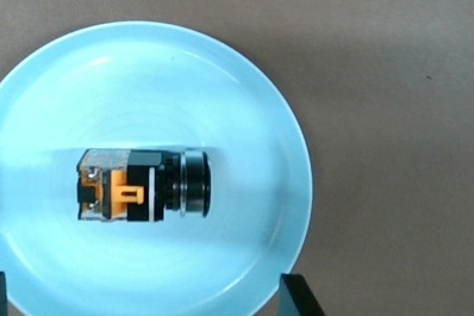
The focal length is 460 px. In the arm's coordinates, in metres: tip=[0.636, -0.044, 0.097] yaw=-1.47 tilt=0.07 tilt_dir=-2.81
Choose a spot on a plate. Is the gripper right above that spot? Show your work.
Plate: pixel (26, 132)
Where the gripper would land: (151, 205)
Gap right in the image ≈ -0.066 m
Gap up in the image ≈ 0.045 m
Image right, in the arm's axes = (cos(yaw), sin(yaw)) = (cos(-1.47), sin(-1.47)) = (0.101, -0.995)
Image up, in the arm's axes = (-sin(yaw), cos(yaw)) = (0.995, 0.101)
Move = gap right × image right + gap up × image up = -0.066 × (0.101, -0.995) + 0.045 × (0.995, 0.101) = (0.038, 0.070) m
Goal = tip + move = (0.636, -0.044) + (0.038, 0.070) = (0.674, 0.026) m
Distance to move = √(0.038² + 0.070²) = 0.080 m
Lined up (within 0.02 m)? 0.080 ≥ 0.02, so no
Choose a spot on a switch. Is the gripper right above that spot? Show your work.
Switch: pixel (143, 187)
Where the gripper would land: (151, 205)
Gap right in the image ≈ -0.002 m
Gap up in the image ≈ 0.021 m
Image right, in the arm's axes = (cos(yaw), sin(yaw)) = (cos(-1.47), sin(-1.47)) = (0.101, -0.995)
Image up, in the arm's axes = (-sin(yaw), cos(yaw)) = (0.995, 0.101)
Move = gap right × image right + gap up × image up = -0.002 × (0.101, -0.995) + 0.021 × (0.995, 0.101) = (0.021, 0.004) m
Goal = tip + move = (0.636, -0.044) + (0.021, 0.004) = (0.657, -0.040) m
Distance to move = √(0.021² + 0.004²) = 0.021 m
Lined up (within 0.02 m)? 0.021 ≥ 0.02, so no
